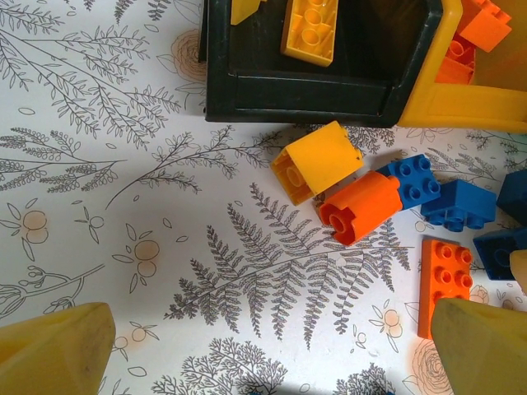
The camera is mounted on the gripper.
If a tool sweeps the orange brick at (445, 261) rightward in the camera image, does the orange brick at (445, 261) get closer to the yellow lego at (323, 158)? no
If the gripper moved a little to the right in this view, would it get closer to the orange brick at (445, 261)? yes
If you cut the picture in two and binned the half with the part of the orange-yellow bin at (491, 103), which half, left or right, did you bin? right
